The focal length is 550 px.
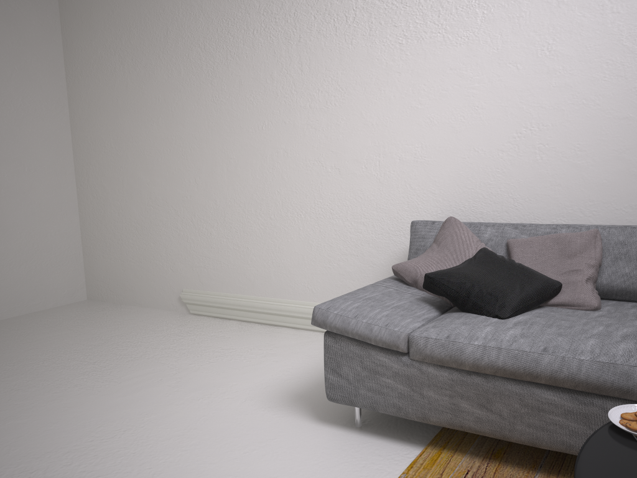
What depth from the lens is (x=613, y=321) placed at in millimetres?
1957

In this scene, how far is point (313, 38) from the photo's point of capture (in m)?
3.36

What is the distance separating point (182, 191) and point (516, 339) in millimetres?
2957

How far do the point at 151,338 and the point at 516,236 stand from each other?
2.40m

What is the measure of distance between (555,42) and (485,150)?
1.99 feet

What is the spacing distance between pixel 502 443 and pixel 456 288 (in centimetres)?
59

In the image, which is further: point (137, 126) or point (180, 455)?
point (137, 126)

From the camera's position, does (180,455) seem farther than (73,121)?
No

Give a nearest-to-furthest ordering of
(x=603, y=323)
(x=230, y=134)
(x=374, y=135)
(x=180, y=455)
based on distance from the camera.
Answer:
(x=603, y=323) → (x=180, y=455) → (x=374, y=135) → (x=230, y=134)

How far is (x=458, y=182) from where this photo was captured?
9.85 feet

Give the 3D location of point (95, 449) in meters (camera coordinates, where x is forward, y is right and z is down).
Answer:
(2.14, -0.95, 0.81)

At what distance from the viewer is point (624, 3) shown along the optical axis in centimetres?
250

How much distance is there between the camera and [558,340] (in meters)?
1.80

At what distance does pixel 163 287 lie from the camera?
4348 millimetres

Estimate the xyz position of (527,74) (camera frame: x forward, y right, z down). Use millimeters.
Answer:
(2748, 933, -820)

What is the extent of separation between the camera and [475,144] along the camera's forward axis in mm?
2926

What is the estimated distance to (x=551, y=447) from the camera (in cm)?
176

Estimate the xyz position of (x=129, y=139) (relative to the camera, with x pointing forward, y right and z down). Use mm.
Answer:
(4346, -1663, -787)

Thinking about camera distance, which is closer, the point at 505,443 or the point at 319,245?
the point at 505,443

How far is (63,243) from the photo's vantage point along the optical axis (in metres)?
4.70

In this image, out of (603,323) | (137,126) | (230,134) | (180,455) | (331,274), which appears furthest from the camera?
(137,126)

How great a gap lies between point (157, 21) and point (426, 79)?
2.20m

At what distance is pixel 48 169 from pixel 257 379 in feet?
9.71
